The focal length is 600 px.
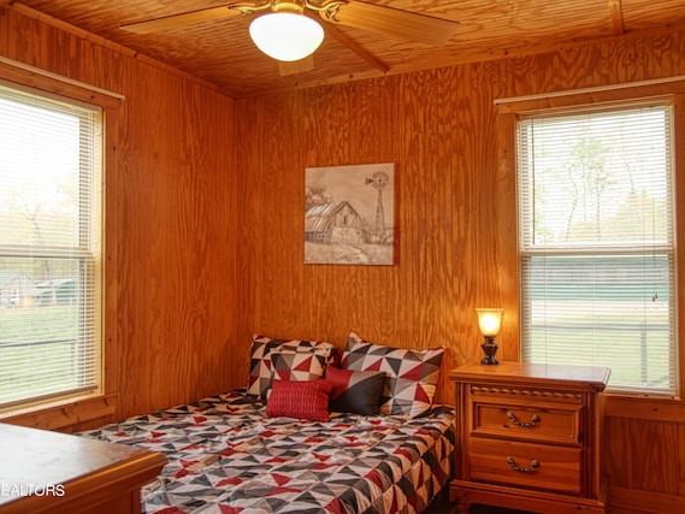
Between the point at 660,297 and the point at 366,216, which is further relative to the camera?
the point at 366,216

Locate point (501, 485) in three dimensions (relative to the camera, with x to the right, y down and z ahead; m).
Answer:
(0.75, 1.08, 2.86)

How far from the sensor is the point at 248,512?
1960 millimetres

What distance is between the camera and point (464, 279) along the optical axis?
352 centimetres

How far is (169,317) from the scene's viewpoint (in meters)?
3.60

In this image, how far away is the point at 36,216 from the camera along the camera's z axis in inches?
113

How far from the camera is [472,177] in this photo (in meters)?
3.52

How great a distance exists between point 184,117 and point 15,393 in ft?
6.12

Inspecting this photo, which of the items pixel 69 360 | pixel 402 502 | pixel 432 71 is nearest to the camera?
pixel 402 502

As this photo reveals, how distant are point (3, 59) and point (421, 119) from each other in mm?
2212

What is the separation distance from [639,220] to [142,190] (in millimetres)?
2705

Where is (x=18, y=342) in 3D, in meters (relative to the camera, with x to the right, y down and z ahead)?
(-1.49, 0.39, 2.78)

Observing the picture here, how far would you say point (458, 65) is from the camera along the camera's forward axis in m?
3.57

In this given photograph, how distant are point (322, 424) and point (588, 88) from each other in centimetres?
227

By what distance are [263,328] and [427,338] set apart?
1.16 m

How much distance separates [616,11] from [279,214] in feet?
7.47

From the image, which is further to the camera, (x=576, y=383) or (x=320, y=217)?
(x=320, y=217)

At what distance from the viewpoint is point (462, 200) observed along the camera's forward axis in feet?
11.6

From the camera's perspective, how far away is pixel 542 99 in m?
3.34

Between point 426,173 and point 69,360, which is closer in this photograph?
point 69,360

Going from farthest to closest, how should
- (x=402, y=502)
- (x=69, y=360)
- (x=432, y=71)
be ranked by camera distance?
(x=432, y=71) → (x=69, y=360) → (x=402, y=502)

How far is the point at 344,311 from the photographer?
3.84m

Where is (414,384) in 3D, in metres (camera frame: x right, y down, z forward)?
(0.40, 0.71, 3.35)
